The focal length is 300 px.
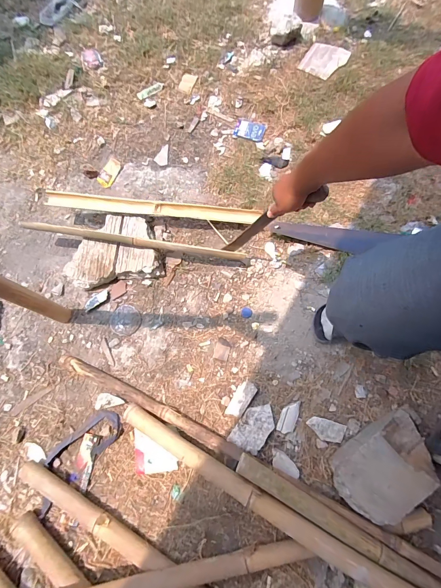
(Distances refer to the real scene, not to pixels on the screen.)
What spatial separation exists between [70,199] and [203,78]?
0.724m

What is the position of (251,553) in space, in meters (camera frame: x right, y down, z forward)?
(0.068, 0.563, 0.648)

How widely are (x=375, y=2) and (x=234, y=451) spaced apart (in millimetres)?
1733

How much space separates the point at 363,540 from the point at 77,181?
1.294 m

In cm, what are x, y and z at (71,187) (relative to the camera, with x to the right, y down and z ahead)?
(-52.5, -37.6, 105.0)

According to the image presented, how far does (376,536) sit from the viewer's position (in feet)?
2.123

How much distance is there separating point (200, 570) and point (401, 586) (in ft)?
1.324

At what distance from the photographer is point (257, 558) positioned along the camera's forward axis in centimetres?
64.3

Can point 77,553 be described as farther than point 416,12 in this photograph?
No

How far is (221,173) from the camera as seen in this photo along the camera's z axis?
1024 mm

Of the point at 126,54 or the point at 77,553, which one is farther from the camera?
the point at 126,54

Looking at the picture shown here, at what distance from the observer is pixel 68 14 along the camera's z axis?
1.229m

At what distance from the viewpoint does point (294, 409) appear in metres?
0.776

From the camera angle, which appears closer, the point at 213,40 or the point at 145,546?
the point at 145,546

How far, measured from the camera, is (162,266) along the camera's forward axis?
918mm

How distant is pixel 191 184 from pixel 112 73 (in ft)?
1.956

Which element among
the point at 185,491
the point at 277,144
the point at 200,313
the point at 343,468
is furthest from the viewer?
the point at 277,144

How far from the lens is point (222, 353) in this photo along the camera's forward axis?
32.97 inches

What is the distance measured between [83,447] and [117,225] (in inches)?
24.94

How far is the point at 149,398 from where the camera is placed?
796 millimetres

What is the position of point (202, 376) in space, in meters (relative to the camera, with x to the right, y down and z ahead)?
(-0.051, 0.227, 0.822)

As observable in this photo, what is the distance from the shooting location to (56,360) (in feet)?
2.820

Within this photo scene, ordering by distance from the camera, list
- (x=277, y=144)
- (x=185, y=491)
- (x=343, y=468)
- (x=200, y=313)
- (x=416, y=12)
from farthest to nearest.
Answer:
(x=416, y=12) > (x=277, y=144) > (x=200, y=313) > (x=185, y=491) > (x=343, y=468)
